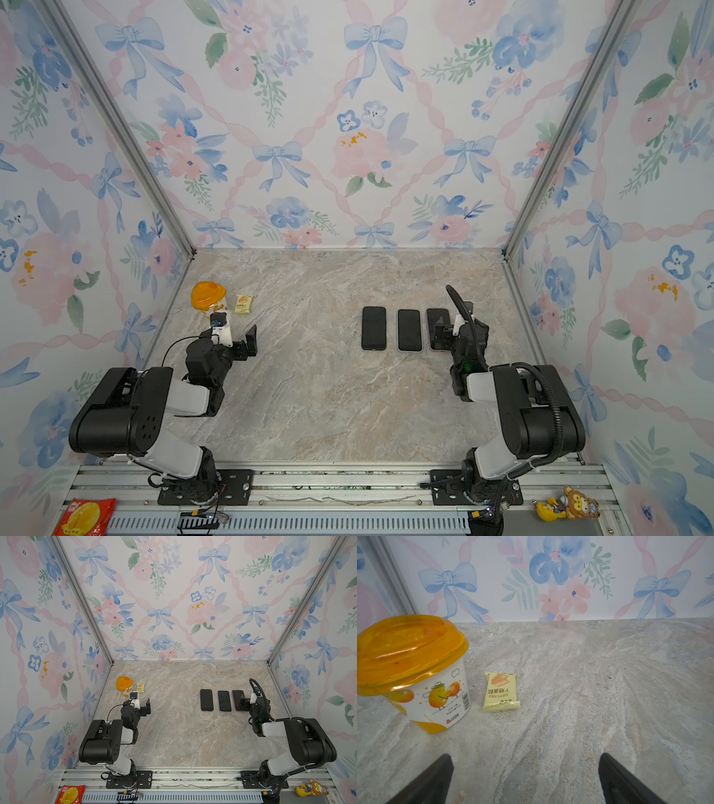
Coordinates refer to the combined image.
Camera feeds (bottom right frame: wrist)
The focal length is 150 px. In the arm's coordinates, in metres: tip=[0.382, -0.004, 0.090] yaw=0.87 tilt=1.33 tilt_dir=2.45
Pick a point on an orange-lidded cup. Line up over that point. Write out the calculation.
Orange-lidded cup: pixel (406, 667)
Spot straight below the gripper: (526, 799)
Error right in the picture ≈ -0.094 m
Error up in the picture ≈ 0.058 m
Picture right, in the arm's axes = (cos(yaw), sin(yaw)) = (cos(0.87), sin(0.87)) = (0.645, 0.764)
Picture up, in the arm's axes = (-sin(yaw), cos(yaw)) = (-0.764, 0.645)
Move = error right × picture right + error up × picture up = -0.094 × (0.645, 0.764) + 0.058 × (-0.764, 0.645) = (-0.105, -0.034) m
Target = tip + move = (0.382, -0.004) + (-0.105, -0.034) = (0.277, -0.038) m
Distance to move = √((-0.105)² + (-0.034)²) = 0.110 m
Lined up to begin with (within 0.02 m)? 0.110 ≥ 0.02, so no
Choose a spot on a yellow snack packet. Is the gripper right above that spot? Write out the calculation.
Yellow snack packet: pixel (501, 691)
Spot straight below the gripper: (526, 799)
Error right in the picture ≈ -0.034 m
Error up in the picture ≈ 0.114 m
Picture right, in the arm's axes = (cos(yaw), sin(yaw)) = (cos(0.87), sin(0.87)) = (0.645, 0.764)
Picture up, in the arm's axes = (-sin(yaw), cos(yaw)) = (-0.764, 0.645)
Move = error right × picture right + error up × picture up = -0.034 × (0.645, 0.764) + 0.114 × (-0.764, 0.645) = (-0.109, 0.048) m
Target = tip + move = (0.382, -0.004) + (-0.109, 0.048) = (0.273, 0.044) m
Distance to move = √((-0.109)² + 0.048²) = 0.119 m
Lined up (within 0.02 m)? 0.119 ≥ 0.02, so no
